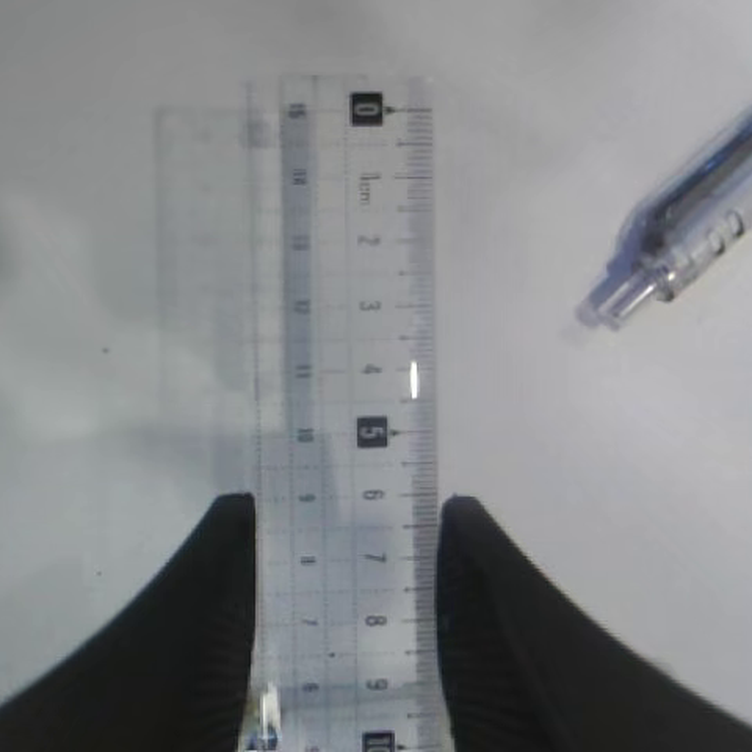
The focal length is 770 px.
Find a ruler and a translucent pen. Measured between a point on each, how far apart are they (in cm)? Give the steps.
Ruler: pixel (356, 394), depth ≈ 15.6 cm
Translucent pen: pixel (716, 195), depth ≈ 15.3 cm
Difference across the image ≈ 8.1 cm
Depth difference = 15.6 - 15.3 = 0.3 cm
Total distance = √(difference across the image² + depth difference²) = √(8.1² + 0.3²) = 8.1 cm
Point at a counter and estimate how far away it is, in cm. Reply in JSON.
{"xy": [21, 394], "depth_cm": 15.5}
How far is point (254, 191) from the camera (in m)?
0.154
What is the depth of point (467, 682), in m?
0.097
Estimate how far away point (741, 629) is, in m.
0.168
